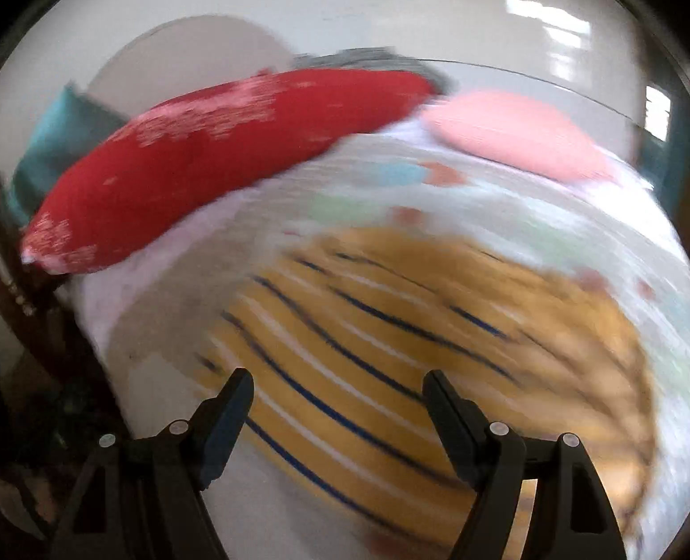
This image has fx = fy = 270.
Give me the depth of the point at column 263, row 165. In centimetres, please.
Close to 47 cm.
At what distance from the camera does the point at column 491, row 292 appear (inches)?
Its depth is about 8 in.
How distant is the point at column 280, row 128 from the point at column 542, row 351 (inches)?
The distance is about 20 in.
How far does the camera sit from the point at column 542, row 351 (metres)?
Its depth is about 0.16 m.
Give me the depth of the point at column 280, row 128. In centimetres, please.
Looks like 44 cm.
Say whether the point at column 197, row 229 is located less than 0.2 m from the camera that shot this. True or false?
false
